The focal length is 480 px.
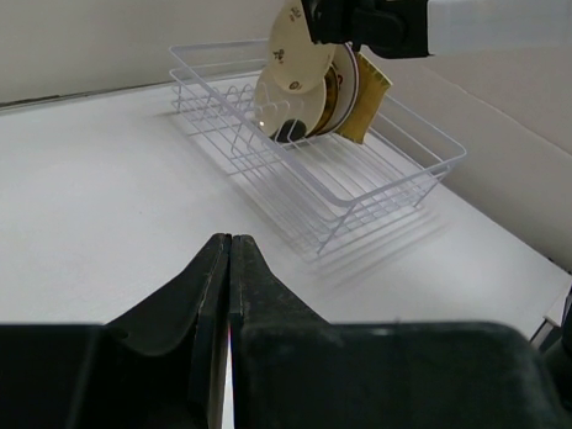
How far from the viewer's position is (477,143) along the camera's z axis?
88.3cm

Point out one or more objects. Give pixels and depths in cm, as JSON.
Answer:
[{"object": "rack", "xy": [344, 176], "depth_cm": 82.4}]

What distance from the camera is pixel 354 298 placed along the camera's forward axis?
0.622m

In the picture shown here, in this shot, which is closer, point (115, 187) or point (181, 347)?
point (181, 347)

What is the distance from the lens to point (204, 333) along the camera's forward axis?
0.076 meters

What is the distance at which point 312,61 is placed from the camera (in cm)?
71.3

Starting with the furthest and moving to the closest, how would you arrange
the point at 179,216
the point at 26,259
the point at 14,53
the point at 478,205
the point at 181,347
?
1. the point at 478,205
2. the point at 14,53
3. the point at 179,216
4. the point at 26,259
5. the point at 181,347

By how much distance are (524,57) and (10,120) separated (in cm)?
80.3

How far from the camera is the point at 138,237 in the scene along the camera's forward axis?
585 millimetres

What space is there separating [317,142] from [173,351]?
2.787 feet

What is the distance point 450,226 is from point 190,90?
1.609 feet

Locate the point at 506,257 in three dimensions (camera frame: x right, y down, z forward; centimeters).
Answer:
(34.6, 6.6, 79.0)

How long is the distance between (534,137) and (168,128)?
60.4 centimetres

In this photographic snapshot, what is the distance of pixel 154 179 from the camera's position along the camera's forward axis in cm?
67.3

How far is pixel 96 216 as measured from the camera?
58.9 cm

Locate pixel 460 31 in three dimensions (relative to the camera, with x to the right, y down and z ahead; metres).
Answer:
(0.162, -0.170, 0.452)

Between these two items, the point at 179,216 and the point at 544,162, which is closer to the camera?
the point at 179,216

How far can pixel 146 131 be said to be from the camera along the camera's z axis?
75.4cm
